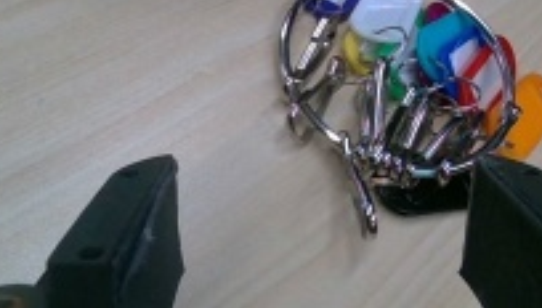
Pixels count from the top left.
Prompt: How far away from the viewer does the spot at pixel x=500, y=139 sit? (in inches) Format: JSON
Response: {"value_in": 7.9}

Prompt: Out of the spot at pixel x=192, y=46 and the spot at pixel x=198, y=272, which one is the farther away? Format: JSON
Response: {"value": "spot at pixel x=192, y=46"}

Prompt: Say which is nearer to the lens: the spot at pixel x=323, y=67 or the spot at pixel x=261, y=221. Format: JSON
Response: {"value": "spot at pixel x=261, y=221"}

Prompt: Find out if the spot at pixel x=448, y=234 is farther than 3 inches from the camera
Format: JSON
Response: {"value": true}

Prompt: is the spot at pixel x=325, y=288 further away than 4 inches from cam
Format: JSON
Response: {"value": true}

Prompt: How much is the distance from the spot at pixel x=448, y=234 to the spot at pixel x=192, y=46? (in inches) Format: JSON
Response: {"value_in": 4.0}

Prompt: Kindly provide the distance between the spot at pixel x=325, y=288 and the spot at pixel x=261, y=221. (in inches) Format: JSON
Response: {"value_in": 1.0}

